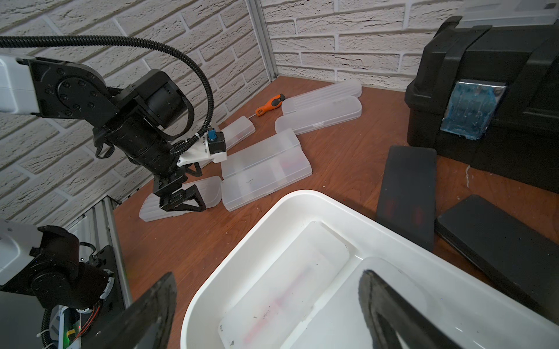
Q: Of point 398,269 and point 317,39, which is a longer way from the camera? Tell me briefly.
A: Point 317,39 is further away.
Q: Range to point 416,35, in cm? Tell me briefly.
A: Looks like 43.6 centimeters.
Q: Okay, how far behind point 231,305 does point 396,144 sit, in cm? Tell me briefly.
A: Something like 12.2 centimeters.
